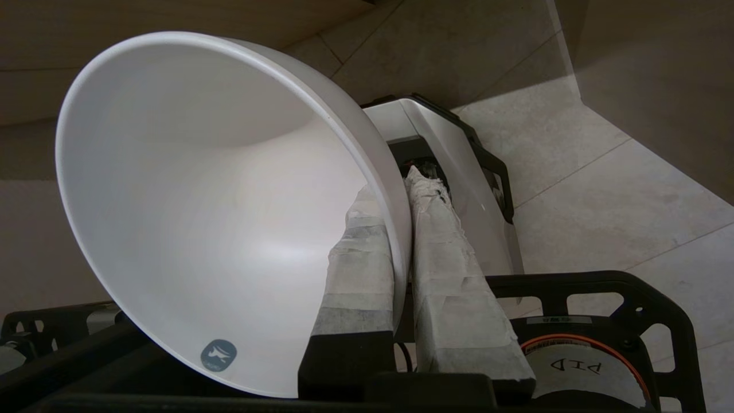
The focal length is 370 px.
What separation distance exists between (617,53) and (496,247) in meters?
0.516

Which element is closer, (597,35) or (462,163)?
(597,35)

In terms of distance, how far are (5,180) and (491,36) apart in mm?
1281

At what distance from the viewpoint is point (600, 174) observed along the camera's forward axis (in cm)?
100.2

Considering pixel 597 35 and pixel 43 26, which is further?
pixel 597 35

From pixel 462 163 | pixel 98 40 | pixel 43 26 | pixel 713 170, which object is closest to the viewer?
pixel 713 170

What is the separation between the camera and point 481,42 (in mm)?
969

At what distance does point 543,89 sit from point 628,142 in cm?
25.7

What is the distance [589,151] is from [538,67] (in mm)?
266

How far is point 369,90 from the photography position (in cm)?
111.2

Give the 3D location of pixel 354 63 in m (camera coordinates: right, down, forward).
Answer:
(-0.046, -0.430, 1.094)

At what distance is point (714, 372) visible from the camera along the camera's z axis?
1.111m

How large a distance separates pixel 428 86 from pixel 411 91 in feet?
0.164

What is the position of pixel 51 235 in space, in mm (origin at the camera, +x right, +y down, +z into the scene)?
(-860, 73, 982)

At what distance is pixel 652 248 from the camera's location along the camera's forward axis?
3.385ft

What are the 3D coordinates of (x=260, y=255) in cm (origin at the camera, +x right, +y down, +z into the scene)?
(-4.7, 2.0, 15.7)

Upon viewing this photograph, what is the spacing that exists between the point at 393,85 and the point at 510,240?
1.803 ft

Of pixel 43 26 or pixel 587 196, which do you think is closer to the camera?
pixel 43 26

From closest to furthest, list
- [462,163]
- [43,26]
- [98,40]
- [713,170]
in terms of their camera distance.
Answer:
[713,170]
[43,26]
[98,40]
[462,163]

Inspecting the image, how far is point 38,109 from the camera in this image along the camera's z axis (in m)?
0.752

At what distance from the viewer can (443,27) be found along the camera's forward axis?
984 mm

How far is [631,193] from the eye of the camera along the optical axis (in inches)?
39.18

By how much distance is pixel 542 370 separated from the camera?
9.31 inches
